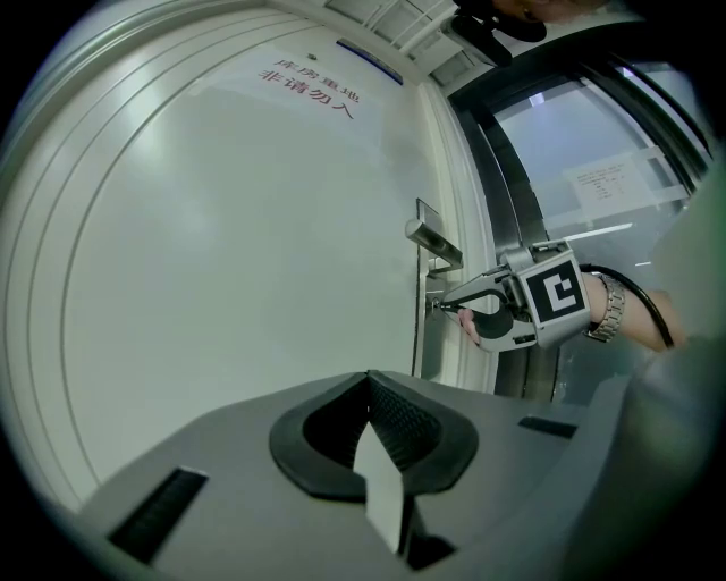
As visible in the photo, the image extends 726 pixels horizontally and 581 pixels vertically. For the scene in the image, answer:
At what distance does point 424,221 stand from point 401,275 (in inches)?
4.86

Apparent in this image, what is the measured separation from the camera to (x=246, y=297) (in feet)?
0.444

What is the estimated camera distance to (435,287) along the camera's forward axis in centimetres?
27.2

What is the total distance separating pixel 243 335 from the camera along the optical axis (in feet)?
0.427

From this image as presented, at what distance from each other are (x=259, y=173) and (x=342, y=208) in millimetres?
103

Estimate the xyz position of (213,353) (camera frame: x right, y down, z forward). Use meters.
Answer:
(-0.127, 0.055, 0.114)

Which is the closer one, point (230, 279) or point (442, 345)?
point (230, 279)

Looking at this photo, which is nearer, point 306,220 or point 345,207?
point 306,220

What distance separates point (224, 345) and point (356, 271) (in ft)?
0.512

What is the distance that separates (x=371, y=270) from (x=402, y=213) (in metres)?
0.122

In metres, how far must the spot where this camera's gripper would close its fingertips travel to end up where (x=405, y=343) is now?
0.140

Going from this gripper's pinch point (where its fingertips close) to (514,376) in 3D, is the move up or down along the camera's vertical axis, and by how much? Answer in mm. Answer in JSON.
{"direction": "down", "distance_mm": 205}

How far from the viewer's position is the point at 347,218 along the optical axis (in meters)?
0.203

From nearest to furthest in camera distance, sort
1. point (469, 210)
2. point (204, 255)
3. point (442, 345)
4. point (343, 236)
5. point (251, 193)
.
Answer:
1. point (204, 255)
2. point (251, 193)
3. point (343, 236)
4. point (442, 345)
5. point (469, 210)

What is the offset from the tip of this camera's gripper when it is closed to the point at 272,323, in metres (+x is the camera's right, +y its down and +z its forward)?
(-0.091, -0.021, 0.036)

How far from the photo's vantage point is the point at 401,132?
305 millimetres

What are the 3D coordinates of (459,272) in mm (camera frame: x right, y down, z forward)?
(182, -30, 297)

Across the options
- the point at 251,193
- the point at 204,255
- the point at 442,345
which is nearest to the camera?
the point at 204,255

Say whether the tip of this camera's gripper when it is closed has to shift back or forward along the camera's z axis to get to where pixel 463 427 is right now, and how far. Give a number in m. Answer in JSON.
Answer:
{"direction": "back", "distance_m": 0.061}

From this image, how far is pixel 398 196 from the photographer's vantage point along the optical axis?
263 mm

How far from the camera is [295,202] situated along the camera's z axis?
167mm

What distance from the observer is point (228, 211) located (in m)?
0.129

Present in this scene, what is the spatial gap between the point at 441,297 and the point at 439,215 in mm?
181

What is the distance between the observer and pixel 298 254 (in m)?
0.166

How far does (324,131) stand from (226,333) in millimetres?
286

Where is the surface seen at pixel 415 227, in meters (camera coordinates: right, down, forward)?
(0.055, -0.065, 0.170)
